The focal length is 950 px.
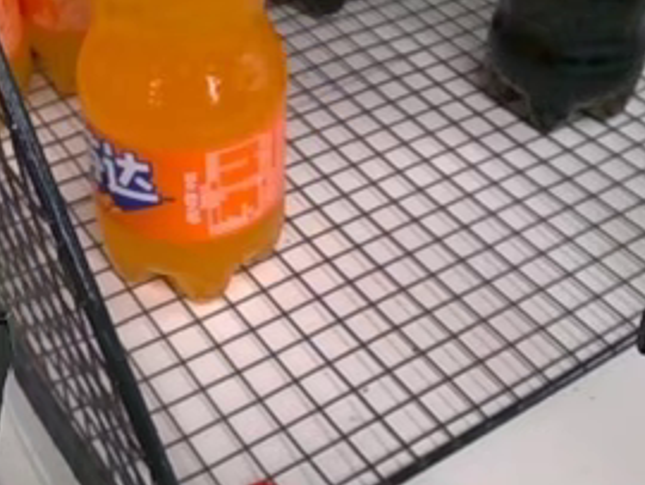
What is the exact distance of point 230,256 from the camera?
11.51 inches

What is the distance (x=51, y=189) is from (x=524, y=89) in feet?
0.804

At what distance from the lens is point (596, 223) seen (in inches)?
13.33

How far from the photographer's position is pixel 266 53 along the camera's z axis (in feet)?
0.848

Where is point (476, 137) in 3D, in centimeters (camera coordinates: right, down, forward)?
(5.9, -4.1, 37.1)

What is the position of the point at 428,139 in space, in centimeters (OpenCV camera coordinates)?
(4.1, -4.0, 36.9)

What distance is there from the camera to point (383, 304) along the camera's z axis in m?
0.308

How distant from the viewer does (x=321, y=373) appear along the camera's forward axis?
0.287 meters

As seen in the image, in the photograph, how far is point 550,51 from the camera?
34.5cm

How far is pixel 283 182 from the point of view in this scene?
29.3cm

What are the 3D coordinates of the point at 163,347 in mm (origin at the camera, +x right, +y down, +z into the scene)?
(-50, 33, 292)

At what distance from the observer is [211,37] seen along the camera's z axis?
24.5 centimetres

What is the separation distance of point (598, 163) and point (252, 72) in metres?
0.164

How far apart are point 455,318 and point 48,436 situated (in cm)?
13.1

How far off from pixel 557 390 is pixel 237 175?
4.51 inches

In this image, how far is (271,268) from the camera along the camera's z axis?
31.9 centimetres
